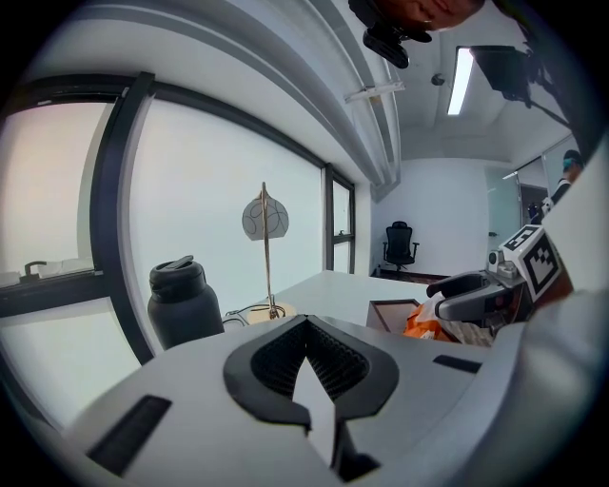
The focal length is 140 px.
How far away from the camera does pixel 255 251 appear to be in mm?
899

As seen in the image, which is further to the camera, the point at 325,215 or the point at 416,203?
the point at 416,203

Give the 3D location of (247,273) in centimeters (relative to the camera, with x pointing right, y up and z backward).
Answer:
(-34.5, -17.6, -85.8)

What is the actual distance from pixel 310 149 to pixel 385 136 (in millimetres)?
2782

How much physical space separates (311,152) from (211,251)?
48.49 inches

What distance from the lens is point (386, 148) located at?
103.09 inches

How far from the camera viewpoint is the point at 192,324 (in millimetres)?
190

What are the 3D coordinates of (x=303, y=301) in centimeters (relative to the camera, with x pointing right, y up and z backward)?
(0.0, -21.8, -53.1)

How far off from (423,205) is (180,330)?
11.781ft

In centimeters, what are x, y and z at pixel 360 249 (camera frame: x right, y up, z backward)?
(95.6, -7.4, -232.1)

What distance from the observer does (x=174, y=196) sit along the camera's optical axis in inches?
19.82

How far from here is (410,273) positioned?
2674 millimetres

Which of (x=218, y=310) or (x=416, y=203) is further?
(x=416, y=203)

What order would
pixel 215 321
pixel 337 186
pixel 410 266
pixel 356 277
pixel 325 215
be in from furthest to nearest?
pixel 410 266 → pixel 337 186 → pixel 325 215 → pixel 356 277 → pixel 215 321

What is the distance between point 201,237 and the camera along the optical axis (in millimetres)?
624

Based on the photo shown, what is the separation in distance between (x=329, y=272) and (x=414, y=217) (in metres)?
2.801

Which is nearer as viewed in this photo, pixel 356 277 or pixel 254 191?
pixel 356 277

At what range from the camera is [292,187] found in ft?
3.803

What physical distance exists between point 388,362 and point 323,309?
1.516ft

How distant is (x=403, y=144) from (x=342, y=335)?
3900 millimetres

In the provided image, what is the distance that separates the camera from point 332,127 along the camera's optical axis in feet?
3.298

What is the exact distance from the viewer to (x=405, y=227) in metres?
2.473

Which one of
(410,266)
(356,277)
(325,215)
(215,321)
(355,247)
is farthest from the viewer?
(410,266)
